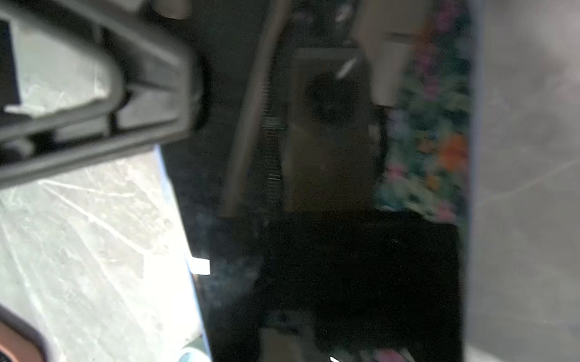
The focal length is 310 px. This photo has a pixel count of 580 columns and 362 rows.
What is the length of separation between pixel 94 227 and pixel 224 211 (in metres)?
0.130

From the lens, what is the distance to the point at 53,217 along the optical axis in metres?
0.192

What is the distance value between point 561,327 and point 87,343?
0.749 feet

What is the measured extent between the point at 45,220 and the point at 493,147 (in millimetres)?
226

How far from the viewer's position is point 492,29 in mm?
93

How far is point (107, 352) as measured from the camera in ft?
0.594

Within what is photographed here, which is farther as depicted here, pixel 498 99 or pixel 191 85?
pixel 498 99

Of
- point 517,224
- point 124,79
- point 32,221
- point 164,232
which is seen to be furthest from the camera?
point 32,221

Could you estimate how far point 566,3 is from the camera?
0.275 feet

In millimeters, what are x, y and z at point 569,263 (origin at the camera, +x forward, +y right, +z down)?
(84, 89, 25)

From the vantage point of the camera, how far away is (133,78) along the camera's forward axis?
0.069 m

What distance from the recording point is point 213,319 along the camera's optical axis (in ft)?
0.277

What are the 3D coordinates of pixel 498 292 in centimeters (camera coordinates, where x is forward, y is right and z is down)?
(9.3, 7.1, 3.6)

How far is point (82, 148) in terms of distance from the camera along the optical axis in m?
0.070

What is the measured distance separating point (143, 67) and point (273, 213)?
0.039 metres

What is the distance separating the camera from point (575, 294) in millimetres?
83

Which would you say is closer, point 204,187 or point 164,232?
point 204,187

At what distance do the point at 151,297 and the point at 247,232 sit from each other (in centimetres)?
11.0

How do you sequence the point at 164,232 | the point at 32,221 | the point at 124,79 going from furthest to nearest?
the point at 32,221
the point at 164,232
the point at 124,79

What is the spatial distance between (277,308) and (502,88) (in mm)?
93

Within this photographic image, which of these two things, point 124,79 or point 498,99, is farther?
point 498,99

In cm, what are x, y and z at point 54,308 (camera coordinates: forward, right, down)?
(19.8, -13.3, 7.0)

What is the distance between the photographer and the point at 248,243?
0.265ft
